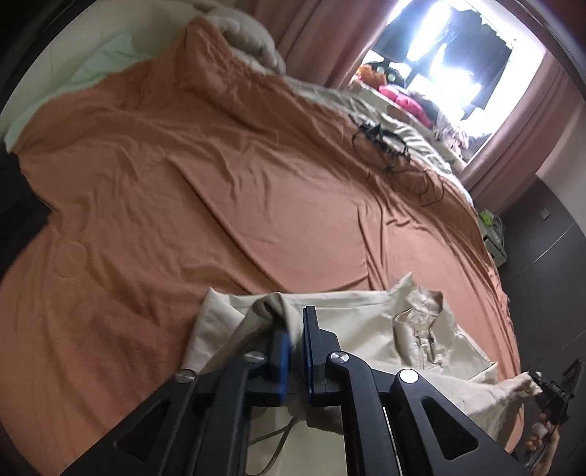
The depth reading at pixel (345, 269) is 14.1 in.
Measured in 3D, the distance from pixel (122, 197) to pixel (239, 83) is 20.2 in.
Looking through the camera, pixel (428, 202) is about 26.5 in away.
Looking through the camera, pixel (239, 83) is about 20.6 in away.
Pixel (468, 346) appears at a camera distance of 13.9 in.
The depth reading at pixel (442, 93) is 60.0 in.
